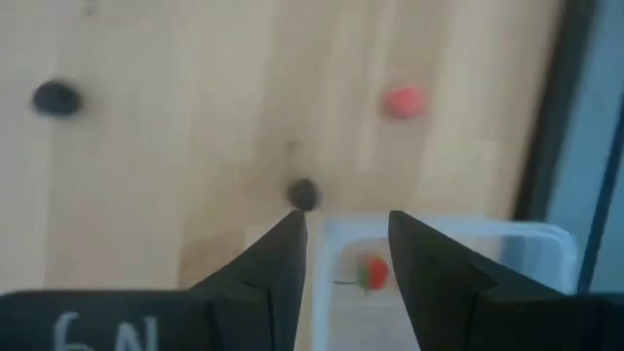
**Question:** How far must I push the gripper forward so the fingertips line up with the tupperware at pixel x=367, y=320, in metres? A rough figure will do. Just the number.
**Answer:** 0.12

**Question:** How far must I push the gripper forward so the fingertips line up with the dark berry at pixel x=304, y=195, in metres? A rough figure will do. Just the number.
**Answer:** 0.13

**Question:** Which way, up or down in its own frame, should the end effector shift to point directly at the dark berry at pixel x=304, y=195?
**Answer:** down

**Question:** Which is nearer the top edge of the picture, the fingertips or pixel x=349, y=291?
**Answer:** the fingertips

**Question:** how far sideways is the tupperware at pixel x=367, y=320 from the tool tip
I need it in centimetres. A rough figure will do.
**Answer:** right: 4

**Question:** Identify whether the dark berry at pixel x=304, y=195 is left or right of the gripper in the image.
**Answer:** left

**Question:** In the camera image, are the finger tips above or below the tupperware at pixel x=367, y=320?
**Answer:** above

